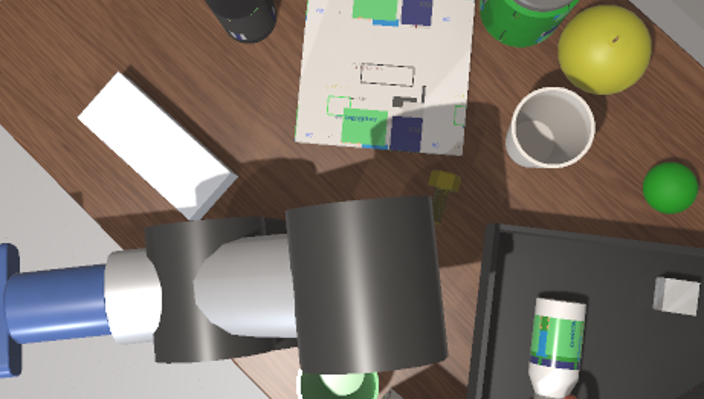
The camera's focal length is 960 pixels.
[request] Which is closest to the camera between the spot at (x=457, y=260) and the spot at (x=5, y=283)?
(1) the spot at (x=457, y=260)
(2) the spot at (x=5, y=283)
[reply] (2) the spot at (x=5, y=283)
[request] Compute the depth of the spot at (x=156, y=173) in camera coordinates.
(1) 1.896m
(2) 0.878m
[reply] (2) 0.878m
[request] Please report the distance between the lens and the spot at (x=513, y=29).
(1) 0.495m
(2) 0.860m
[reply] (2) 0.860m
